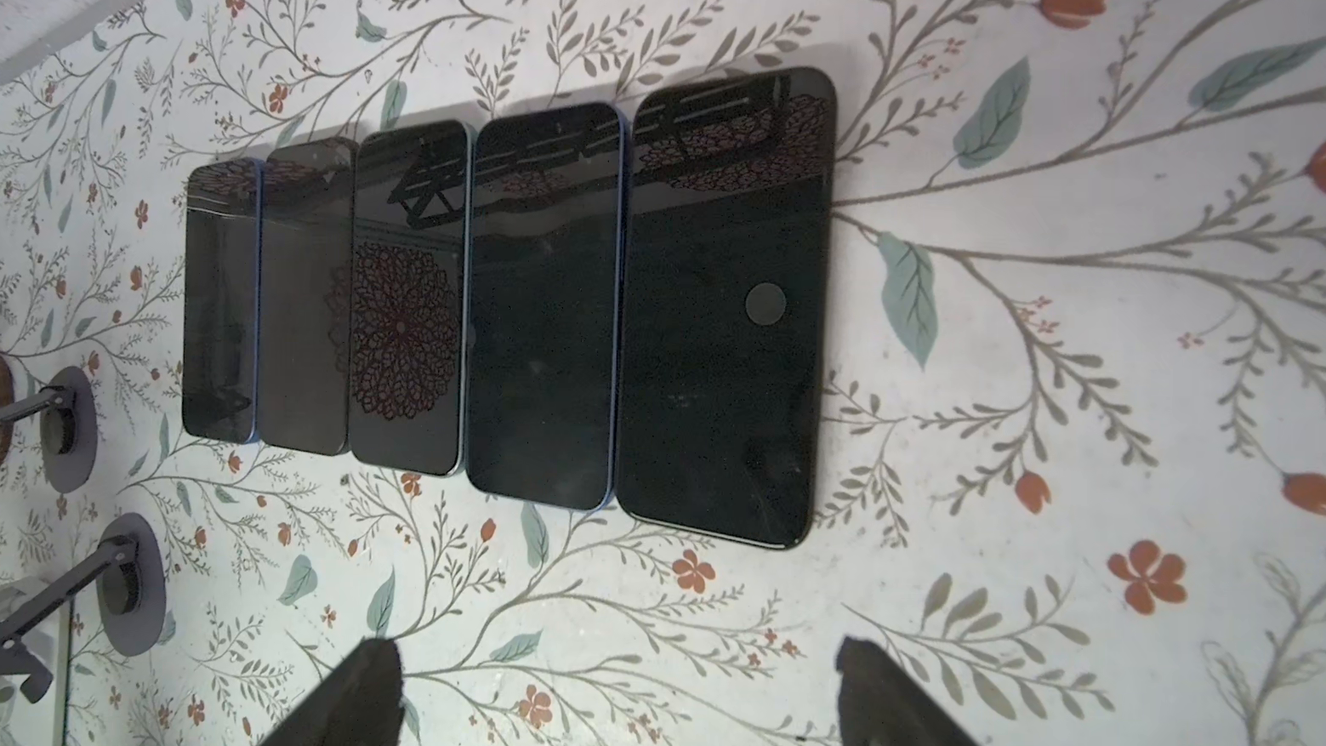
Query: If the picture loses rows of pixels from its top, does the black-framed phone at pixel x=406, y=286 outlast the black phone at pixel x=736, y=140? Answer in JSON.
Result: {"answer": "yes"}
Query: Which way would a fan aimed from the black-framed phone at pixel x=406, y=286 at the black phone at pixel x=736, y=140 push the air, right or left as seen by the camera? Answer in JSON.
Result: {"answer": "right"}
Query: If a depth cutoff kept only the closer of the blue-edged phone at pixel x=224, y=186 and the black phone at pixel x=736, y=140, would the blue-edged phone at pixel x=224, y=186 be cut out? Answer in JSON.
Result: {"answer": "yes"}
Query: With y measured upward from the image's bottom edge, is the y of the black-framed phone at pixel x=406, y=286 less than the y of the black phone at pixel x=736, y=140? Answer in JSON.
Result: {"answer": "yes"}
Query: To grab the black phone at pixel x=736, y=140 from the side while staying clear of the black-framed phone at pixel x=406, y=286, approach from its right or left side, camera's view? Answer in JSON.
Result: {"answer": "right"}
